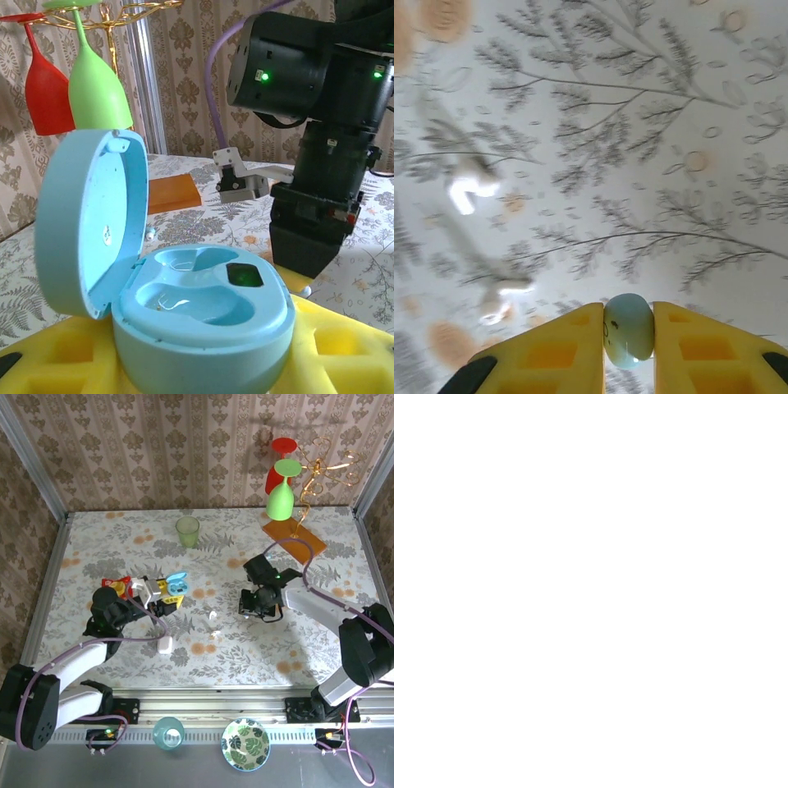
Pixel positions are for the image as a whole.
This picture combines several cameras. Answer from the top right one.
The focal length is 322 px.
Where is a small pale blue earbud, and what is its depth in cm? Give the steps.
Location: (628, 324)
Edge pixels: (627, 293), (630, 368)
Apparent size = sqrt((630 - 627)^2 + (368 - 293)^2) = 75 px
True size: about 2.0 cm
Distance from the camera = focal length * true size / apparent size = 322 * 2.0 / 75 = 8.6 cm
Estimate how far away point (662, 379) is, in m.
0.063
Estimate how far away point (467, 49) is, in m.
0.153
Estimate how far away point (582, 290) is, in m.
0.172
